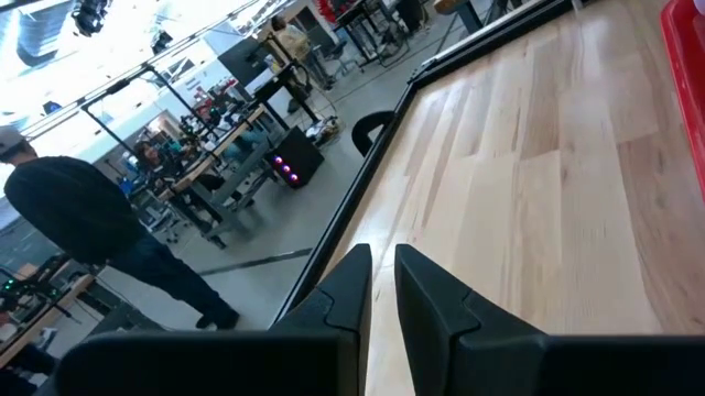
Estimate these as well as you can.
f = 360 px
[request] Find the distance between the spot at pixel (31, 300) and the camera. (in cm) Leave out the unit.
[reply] 240.7
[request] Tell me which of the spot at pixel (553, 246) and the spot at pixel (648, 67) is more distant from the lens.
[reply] spot at pixel (648, 67)
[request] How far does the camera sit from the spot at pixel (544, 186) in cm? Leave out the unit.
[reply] 31.8
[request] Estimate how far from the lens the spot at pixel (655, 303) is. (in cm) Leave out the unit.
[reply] 19.7
